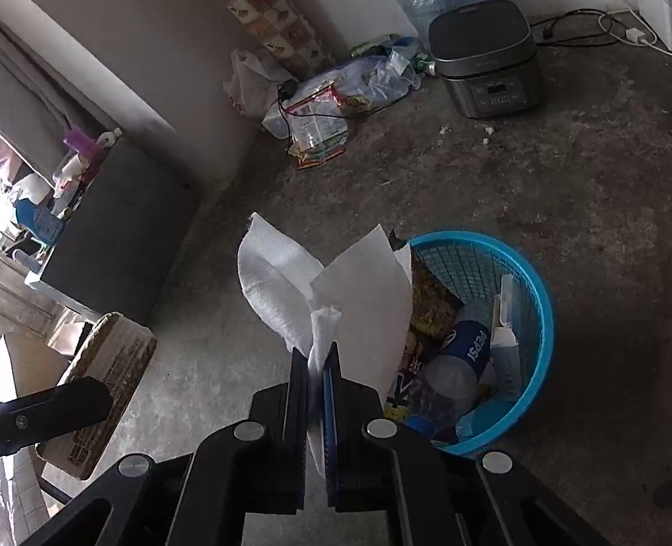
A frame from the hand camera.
**Question:** Tell me the distance from the viewpoint to the crumpled white paper tissue at 315,286.
**Answer:** ~13.0 centimetres

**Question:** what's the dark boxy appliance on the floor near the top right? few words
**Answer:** a rice cooker

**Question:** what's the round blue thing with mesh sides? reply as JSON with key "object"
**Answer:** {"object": "plastic waste basket"}

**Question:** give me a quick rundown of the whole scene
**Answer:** A black gripper is holding a white tissue above a bare concrete floor, right beside a blue basket with a plastic bottle and other trash in it. Plastic bags and a dark rice cooker sit along the back wall. A grey counter with bottles and other clutter on top is off to the left.

